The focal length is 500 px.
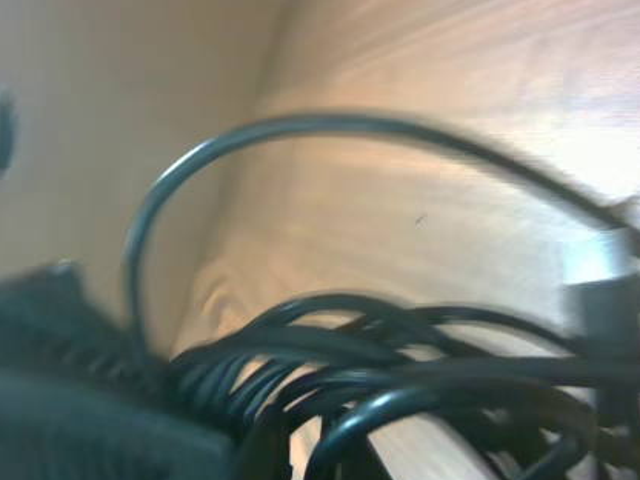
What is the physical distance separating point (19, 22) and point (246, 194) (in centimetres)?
42.5

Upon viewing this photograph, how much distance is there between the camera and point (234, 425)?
104 mm

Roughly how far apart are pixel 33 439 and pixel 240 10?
0.85 metres

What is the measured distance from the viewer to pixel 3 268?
787mm

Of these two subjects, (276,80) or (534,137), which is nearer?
(534,137)

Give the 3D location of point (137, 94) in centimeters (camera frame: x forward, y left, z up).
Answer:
(80.6, 29.6, 23.6)

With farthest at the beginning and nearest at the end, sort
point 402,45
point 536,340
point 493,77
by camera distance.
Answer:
point 402,45 > point 493,77 > point 536,340

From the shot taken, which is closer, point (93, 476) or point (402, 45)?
point (93, 476)

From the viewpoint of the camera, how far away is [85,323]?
0.409ft

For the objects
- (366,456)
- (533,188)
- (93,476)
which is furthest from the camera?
(533,188)

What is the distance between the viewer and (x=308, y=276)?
510 millimetres

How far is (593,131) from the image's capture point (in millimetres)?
270

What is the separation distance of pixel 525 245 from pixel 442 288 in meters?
0.07

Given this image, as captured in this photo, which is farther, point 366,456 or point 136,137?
point 136,137

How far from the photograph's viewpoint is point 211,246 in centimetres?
85.6

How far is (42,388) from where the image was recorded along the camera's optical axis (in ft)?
0.32

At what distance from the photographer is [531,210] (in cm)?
29.1

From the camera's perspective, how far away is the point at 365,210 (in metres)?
0.45

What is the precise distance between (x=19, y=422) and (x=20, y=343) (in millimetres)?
19

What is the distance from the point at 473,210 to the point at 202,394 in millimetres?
264

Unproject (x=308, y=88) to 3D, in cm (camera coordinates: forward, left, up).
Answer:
(65.5, 1.5, 19.8)

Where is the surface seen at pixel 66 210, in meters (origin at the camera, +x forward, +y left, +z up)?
(0.798, 0.410, 0.049)

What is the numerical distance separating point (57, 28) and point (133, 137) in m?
0.19
